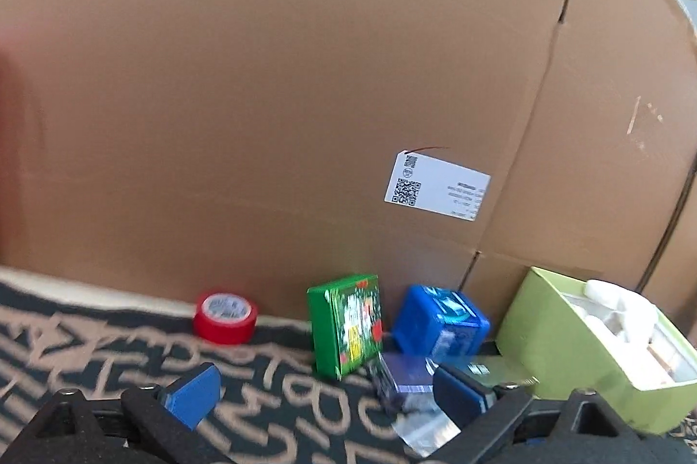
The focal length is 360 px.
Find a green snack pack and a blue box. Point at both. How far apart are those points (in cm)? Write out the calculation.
Green snack pack: at (345, 313), depth ≈ 23.9 cm
Blue box: at (440, 326), depth ≈ 25.2 cm
Difference across the image ≈ 7.1 cm
Depth difference = 25.2 - 23.9 = 1.3 cm
Straight-line distance = √(difference across the image² + depth difference²) = √(7.1² + 1.3²) = 7.2 cm
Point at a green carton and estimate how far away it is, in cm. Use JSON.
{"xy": [542, 332], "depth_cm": 27.1}
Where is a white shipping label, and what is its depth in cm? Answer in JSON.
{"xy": [428, 184], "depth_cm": 24.8}
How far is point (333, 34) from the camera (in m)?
0.185
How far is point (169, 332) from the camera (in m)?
0.234
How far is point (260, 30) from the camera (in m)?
0.178
